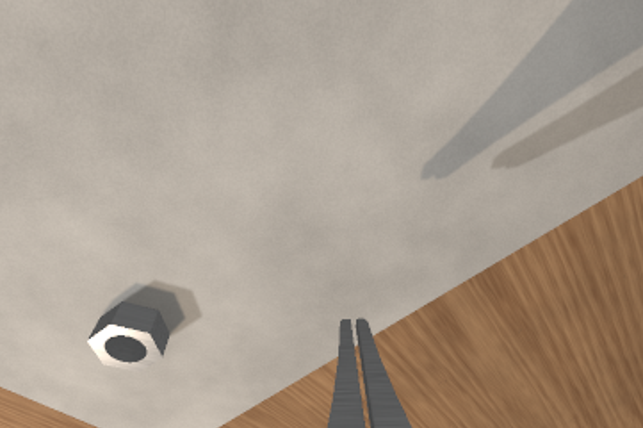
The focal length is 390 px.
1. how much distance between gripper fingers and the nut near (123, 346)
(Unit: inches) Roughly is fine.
about 4 inches
